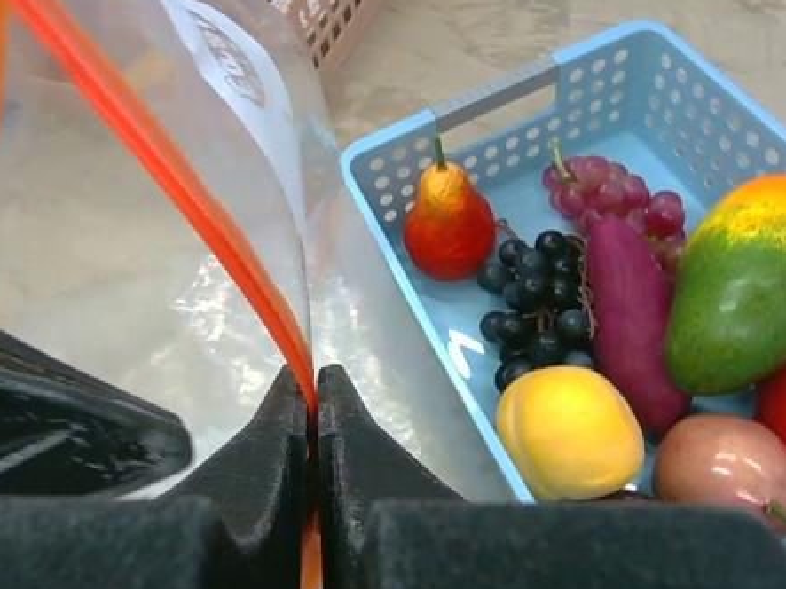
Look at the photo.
<question>Would you say the small red pear is wider than 90 millimetres?
a: No
b: Yes</question>
<answer>a</answer>
<question>How far is it from the light blue basket @ (x=591, y=77) over to the zipper @ (x=148, y=139)?
a: 1733 millimetres
b: 823 millimetres
c: 3651 millimetres
d: 391 millimetres</question>
<answer>d</answer>
<question>How far into the scene is the maroon sweet potato, counting from the camera?
a: 194 millimetres
b: 625 millimetres
c: 348 millimetres</question>
<answer>c</answer>
<question>Tell me how far into the scene the green-orange mango sits, measured from the camera.
a: 300 millimetres
b: 490 millimetres
c: 183 millimetres</question>
<answer>a</answer>
<question>I want the one farther from the camera, the yellow lemon or the zipper.
a: the zipper
b: the yellow lemon</question>
<answer>b</answer>
<question>how far away is the green-orange mango @ (x=747, y=281) from the yellow lemon @ (x=570, y=431)
a: 187 millimetres
b: 102 millimetres</question>
<answer>b</answer>
<question>What distance is the light blue basket from the camera at?
a: 423 millimetres
b: 621 millimetres</question>
<answer>a</answer>
